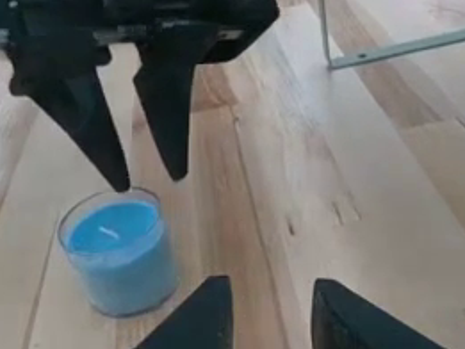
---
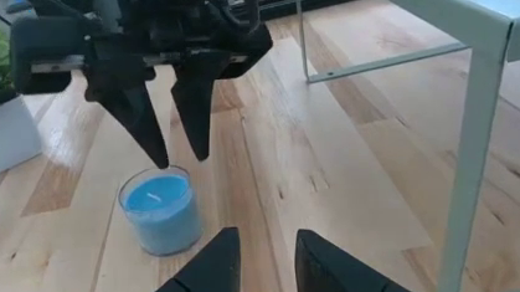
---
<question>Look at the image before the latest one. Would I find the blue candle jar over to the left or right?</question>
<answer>Left</answer>
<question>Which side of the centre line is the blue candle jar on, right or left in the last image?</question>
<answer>Left</answer>
